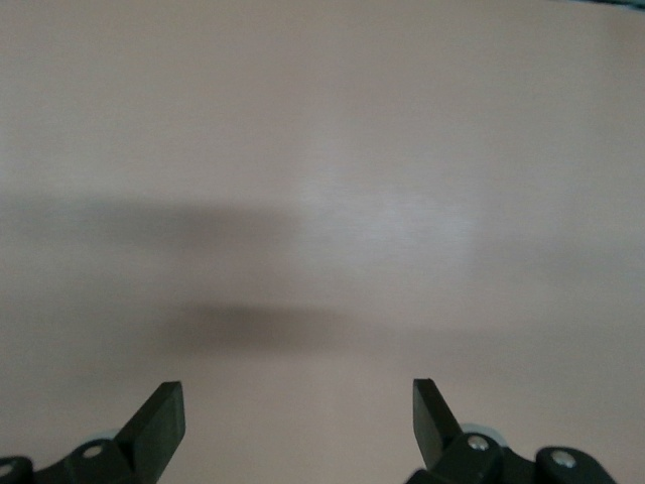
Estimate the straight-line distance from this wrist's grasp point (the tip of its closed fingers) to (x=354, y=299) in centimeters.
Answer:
12.5

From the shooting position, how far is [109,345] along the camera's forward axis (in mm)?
271

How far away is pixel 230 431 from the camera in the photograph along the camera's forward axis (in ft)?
0.92

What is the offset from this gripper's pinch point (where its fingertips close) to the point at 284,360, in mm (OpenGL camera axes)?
(-18, -24, -117)

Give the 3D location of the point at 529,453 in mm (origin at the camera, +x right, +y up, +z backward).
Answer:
(159, -162, -299)

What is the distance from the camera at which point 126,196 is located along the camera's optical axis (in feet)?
0.88

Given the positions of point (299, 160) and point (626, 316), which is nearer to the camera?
point (299, 160)

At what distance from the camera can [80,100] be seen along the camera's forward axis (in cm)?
26.2

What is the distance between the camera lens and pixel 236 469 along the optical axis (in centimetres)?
28.2

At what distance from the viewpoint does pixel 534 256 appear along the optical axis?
29.2 centimetres

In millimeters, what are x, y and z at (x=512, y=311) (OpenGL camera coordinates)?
(142, -51, -292)

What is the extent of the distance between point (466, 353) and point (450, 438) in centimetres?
19.5

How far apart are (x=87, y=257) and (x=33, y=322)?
5.8 cm

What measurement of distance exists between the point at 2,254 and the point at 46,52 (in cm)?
13.9

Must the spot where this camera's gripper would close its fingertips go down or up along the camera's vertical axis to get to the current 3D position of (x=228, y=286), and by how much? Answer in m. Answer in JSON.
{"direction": "up", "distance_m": 0.029}

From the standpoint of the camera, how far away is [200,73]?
26.7 centimetres

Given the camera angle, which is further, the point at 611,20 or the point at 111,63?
the point at 611,20

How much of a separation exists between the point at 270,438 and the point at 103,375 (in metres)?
0.13

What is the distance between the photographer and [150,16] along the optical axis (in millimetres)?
262

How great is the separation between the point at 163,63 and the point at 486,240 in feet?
0.86

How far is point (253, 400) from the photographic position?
28.1 cm

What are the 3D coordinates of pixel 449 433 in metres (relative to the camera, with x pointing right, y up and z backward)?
(0.036, -0.055, -0.113)

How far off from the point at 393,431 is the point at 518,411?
0.322 feet

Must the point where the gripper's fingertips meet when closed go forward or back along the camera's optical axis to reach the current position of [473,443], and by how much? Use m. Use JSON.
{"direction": "back", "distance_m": 0.060}

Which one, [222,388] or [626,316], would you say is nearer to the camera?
[222,388]
